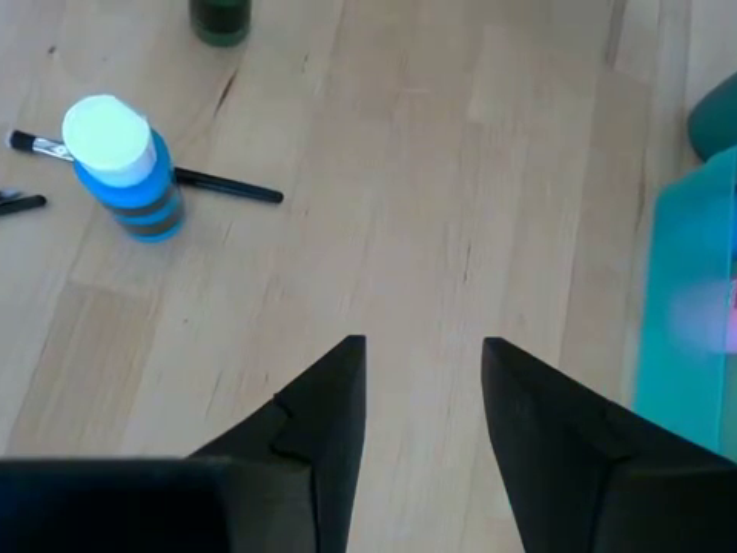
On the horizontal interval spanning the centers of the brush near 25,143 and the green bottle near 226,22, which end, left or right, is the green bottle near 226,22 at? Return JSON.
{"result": "right"}
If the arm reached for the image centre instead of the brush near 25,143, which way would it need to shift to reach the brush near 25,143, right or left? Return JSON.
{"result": "left"}
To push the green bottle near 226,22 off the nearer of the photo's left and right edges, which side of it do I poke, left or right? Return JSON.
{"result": "right"}
